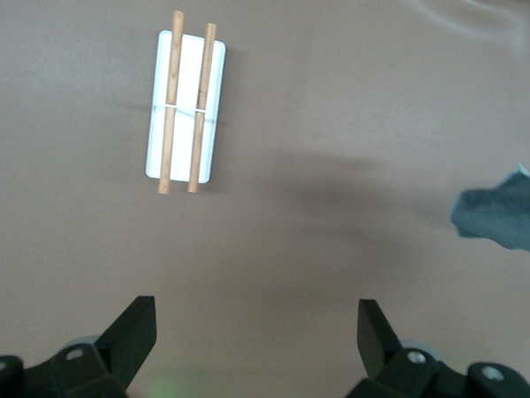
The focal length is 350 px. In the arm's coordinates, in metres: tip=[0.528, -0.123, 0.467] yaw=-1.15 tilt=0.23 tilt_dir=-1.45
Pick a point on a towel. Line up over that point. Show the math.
Towel: at (515, 216)
Spot straight below the gripper: (214, 184)
Offset right in the picture ≈ 0.326 m
Offset up in the picture ≈ -0.012 m
Picture right, in the arm's axes = (cos(yaw), sin(yaw)) = (cos(-1.15), sin(-1.15)) = (0.408, -0.913)
Picture up, in the arm's axes = (-sin(yaw), cos(yaw)) = (0.913, 0.408)
Move = offset right × picture right + offset up × picture up = 0.326 × (0.408, -0.913) + (-0.012) × (0.913, 0.408) = (0.122, -0.303) m
Goal = tip + move = (0.528, -0.123) + (0.122, -0.303) = (0.650, -0.426) m
Distance to move = √(0.122² + (-0.303)²) = 0.327 m
Lined up before the move (within 0.02 m)? 0.327 ≥ 0.02, so no
